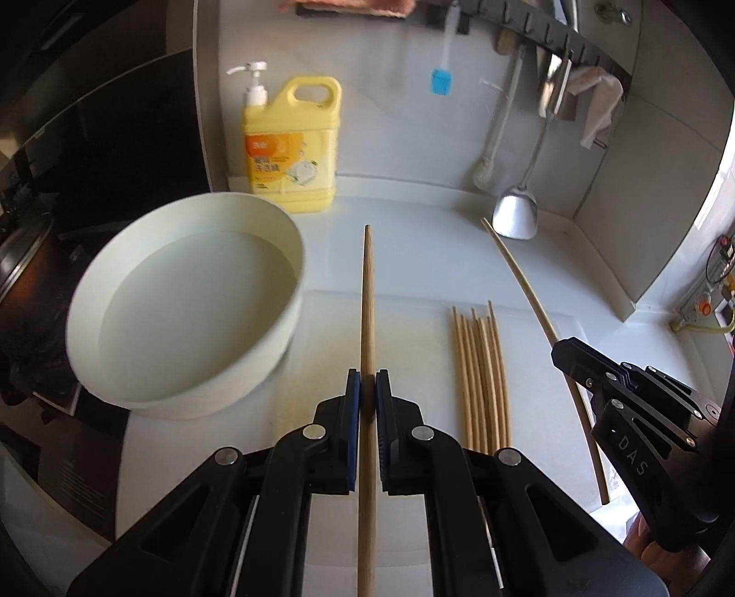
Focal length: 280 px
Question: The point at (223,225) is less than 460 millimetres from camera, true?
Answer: yes

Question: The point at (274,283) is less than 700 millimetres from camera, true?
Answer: yes

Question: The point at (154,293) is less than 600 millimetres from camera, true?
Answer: yes

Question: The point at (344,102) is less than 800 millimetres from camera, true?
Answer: yes

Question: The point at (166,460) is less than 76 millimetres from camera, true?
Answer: no

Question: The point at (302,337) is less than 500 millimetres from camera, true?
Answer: yes

